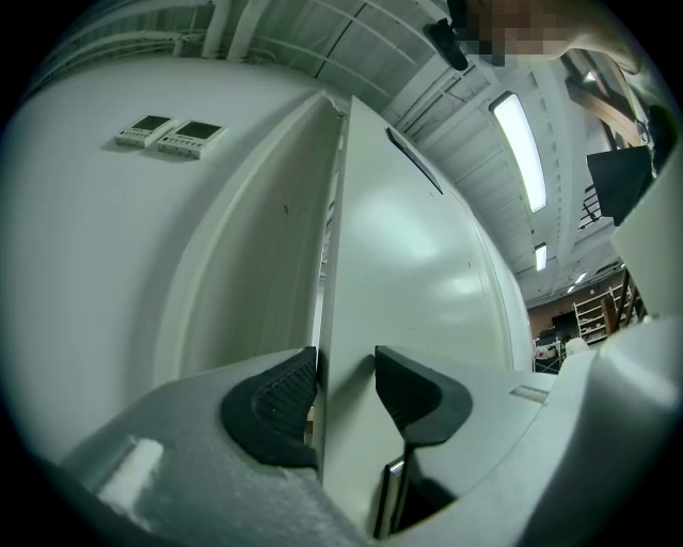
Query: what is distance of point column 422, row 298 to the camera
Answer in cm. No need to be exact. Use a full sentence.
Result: The image puts point column 422, row 298 at a depth of 14 cm.
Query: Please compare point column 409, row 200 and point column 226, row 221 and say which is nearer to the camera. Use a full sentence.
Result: Looking at point column 409, row 200 and point column 226, row 221, the camera sits closer to point column 226, row 221.
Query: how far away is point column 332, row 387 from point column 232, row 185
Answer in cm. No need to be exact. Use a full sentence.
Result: The segment joining point column 232, row 185 and point column 332, row 387 has a length of 20 cm.
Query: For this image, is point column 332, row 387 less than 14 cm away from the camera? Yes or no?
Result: Yes.
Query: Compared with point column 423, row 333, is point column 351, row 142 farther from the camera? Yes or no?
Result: Yes.
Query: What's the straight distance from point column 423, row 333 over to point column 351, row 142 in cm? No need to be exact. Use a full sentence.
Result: The Euclidean distance from point column 423, row 333 to point column 351, row 142 measures 23 cm.
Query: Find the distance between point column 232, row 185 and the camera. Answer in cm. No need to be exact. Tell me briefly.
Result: The depth at point column 232, row 185 is 14 cm.
